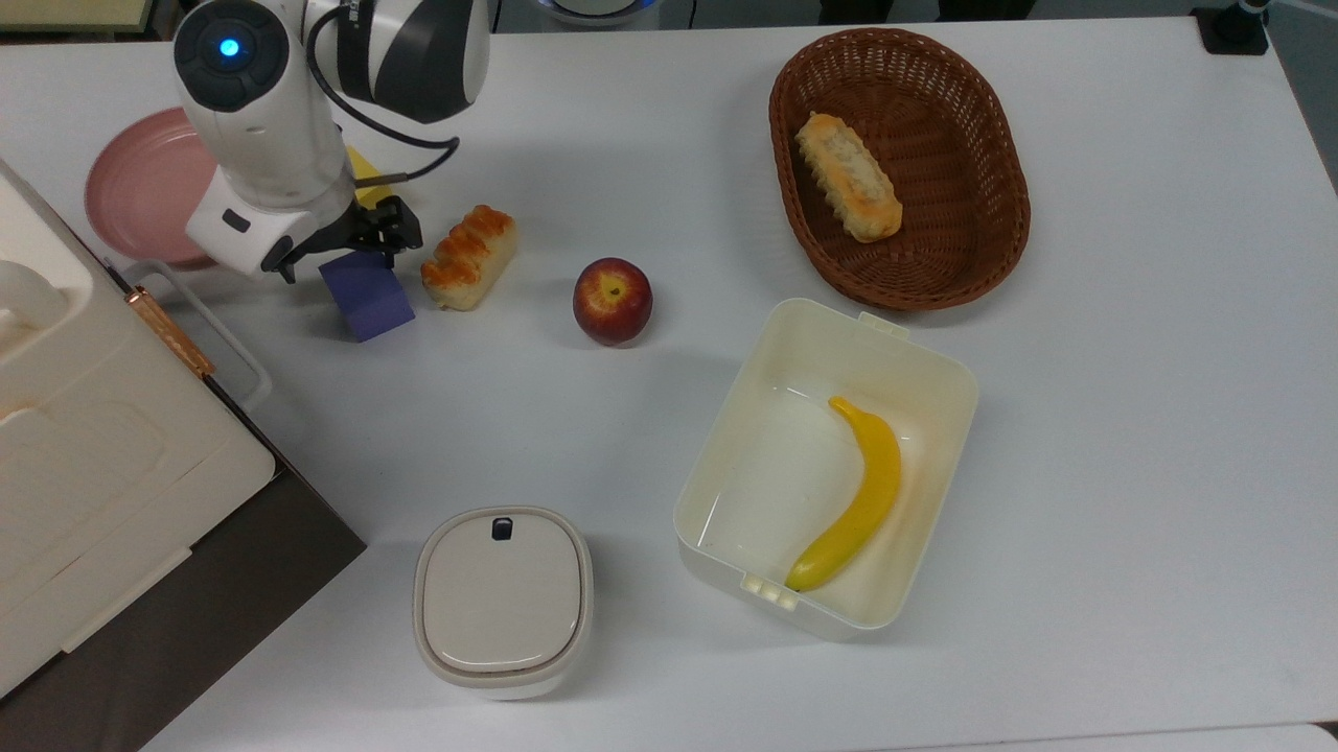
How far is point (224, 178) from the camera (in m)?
0.684
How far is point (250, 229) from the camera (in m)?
0.683
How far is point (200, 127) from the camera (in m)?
0.588
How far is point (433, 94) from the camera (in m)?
0.640
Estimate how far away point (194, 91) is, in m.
0.562
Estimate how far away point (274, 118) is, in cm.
57.9
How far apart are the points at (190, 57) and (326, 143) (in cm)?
10.1
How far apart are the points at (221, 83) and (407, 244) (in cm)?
29.9
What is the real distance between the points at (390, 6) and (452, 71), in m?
0.055
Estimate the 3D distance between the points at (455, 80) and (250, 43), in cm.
13.1
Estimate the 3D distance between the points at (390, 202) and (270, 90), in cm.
24.3
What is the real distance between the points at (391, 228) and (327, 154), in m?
0.155
